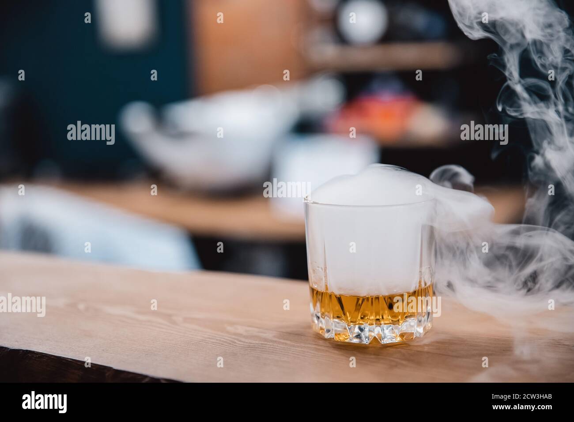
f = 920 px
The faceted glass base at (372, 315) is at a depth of 0.58 m.
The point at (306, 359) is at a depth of 0.57 m.
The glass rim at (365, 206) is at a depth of 0.57 m.
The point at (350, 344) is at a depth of 0.58 m.
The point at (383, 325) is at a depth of 0.58 m.
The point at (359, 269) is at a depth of 0.57 m.
